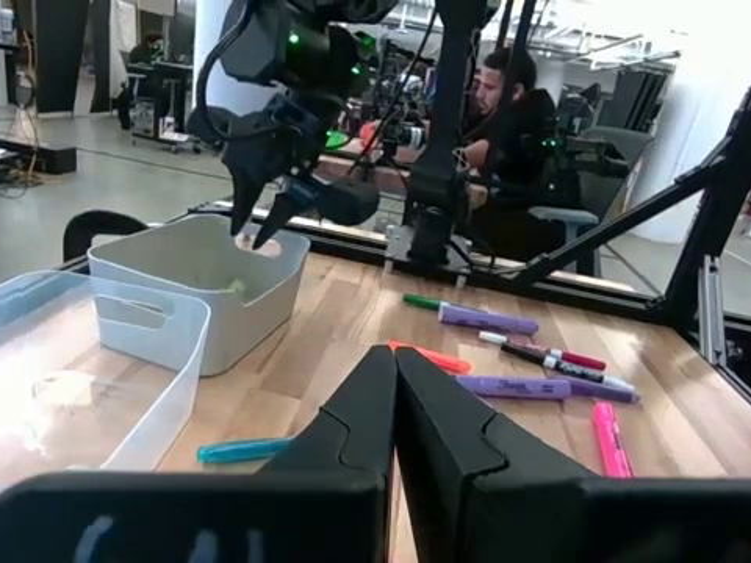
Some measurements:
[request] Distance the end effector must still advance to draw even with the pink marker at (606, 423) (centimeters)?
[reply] 26.3 cm
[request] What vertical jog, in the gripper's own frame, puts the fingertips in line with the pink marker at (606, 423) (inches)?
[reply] 7.7 in down
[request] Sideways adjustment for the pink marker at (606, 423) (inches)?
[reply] 7.9 in right
